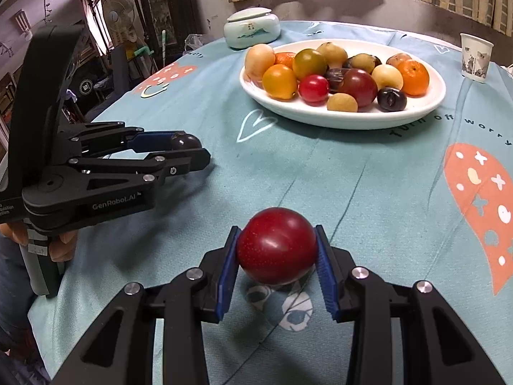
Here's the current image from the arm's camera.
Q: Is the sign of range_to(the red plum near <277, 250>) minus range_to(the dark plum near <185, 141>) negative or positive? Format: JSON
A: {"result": "negative"}
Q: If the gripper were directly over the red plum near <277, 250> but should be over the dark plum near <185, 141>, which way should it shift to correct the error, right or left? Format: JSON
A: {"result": "left"}
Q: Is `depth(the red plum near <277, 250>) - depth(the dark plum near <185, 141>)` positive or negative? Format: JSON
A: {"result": "negative"}
